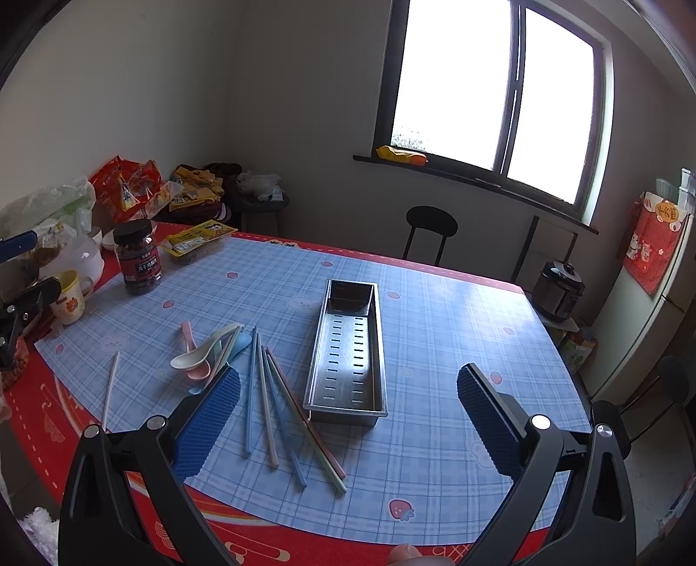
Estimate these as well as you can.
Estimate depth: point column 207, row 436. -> It's about 3.0 inches away.
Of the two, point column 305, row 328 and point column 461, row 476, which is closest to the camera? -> The closer one is point column 461, row 476.
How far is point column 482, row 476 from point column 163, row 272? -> My estimate is 28.6 inches.
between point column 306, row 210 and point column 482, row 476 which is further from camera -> The more distant is point column 306, row 210.
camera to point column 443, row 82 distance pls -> 40.9 inches.
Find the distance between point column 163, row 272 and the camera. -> It's about 20.9 inches away.
